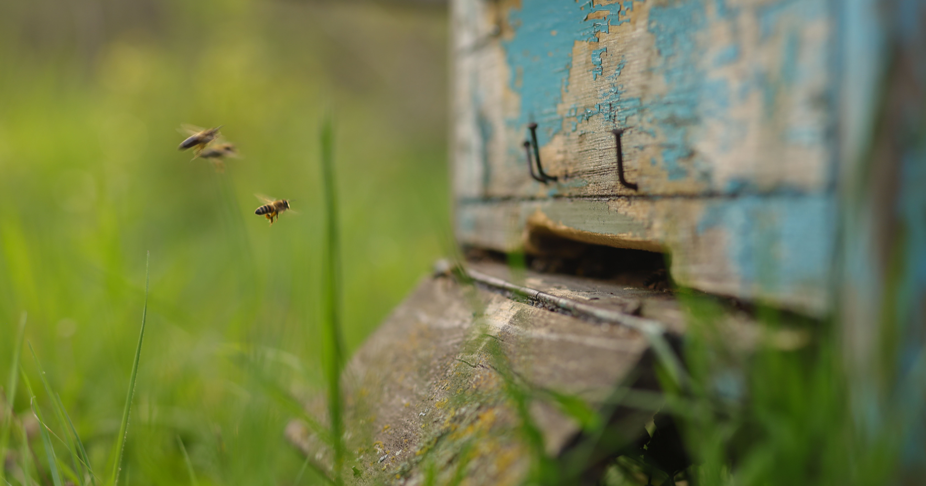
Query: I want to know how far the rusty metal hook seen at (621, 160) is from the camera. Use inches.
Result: 12.5 in
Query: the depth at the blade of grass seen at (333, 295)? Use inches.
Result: 12.3 in
